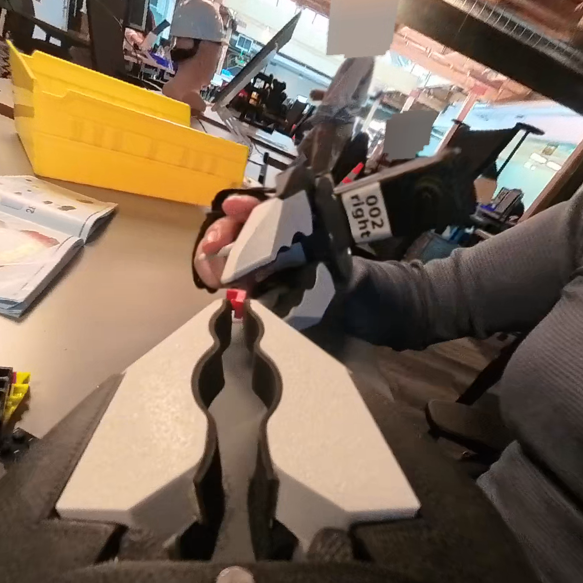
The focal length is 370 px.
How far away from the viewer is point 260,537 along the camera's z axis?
0.162 metres

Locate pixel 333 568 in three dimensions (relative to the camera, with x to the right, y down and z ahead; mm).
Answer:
(6, 40, 49)

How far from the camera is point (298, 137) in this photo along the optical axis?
3536 mm

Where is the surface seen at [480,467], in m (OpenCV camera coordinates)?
(0.208, 0.201, 0.426)

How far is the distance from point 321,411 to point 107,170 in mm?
494

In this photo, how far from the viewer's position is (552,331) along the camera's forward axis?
327 millimetres

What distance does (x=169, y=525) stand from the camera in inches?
2.36

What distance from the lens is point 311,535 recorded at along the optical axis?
0.066m

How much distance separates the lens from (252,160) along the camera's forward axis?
1.267 metres

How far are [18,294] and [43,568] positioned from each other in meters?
0.227

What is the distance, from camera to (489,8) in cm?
553.4

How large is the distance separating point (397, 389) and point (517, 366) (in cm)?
155.4

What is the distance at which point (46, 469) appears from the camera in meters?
0.060

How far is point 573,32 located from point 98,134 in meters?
7.219

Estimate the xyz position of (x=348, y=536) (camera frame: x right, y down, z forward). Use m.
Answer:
(0.009, 0.041, 0.058)

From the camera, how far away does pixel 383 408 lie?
86mm
